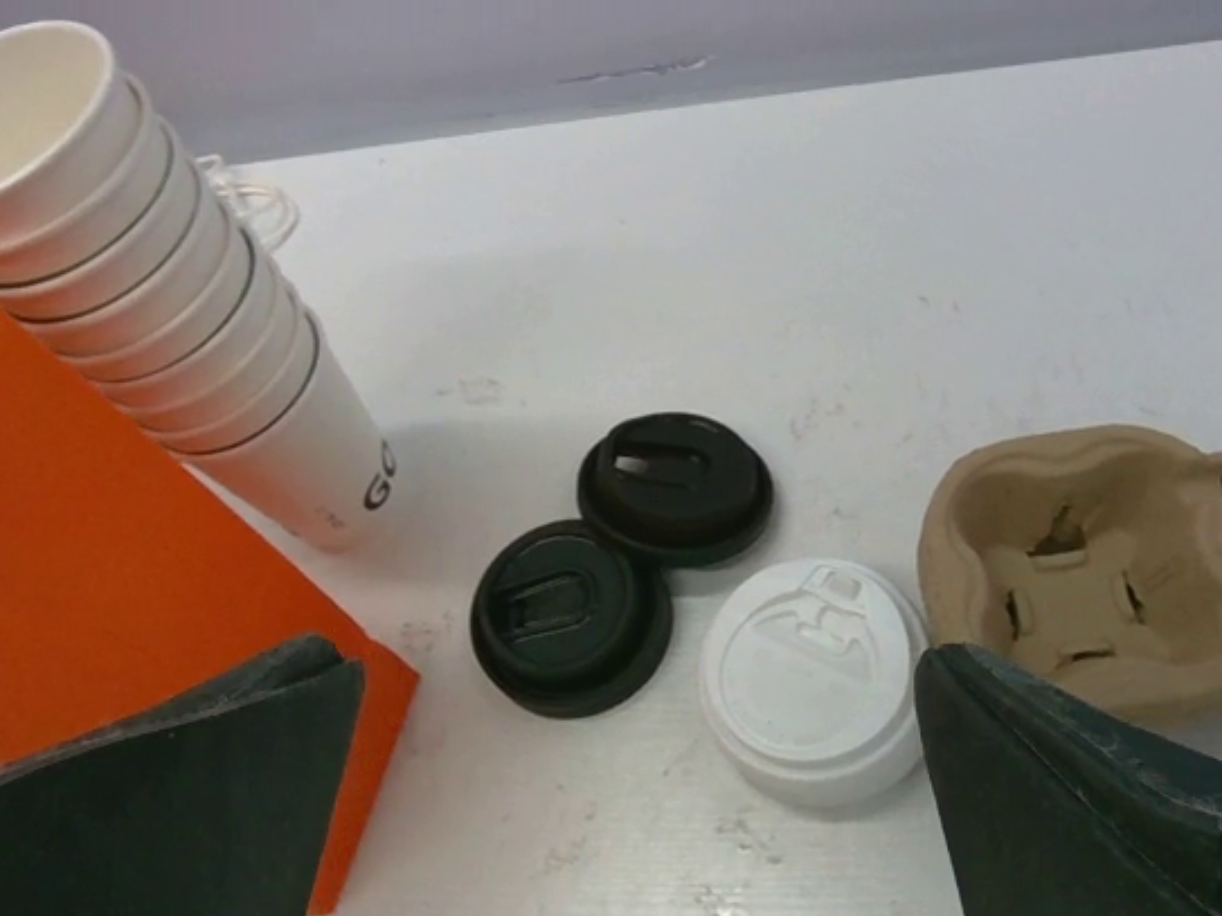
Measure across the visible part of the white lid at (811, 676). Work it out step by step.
Actual size ~ 9.1 cm
Opposite edges: (809, 804), (814, 559)
Size in pixels = sqrt((814 - 809)**2 + (804 - 559)**2) = 245 px
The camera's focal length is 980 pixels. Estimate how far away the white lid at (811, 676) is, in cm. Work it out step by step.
Distance = focal length * actual size / size in pixels = 980 * 9.1 / 245 = 36.4 cm
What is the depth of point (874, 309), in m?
0.50
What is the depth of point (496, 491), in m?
0.49
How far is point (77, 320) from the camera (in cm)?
32.6
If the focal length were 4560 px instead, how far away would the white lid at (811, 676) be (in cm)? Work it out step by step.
Distance = focal length * actual size / size in pixels = 4560 * 9.1 / 245 = 169.4 cm
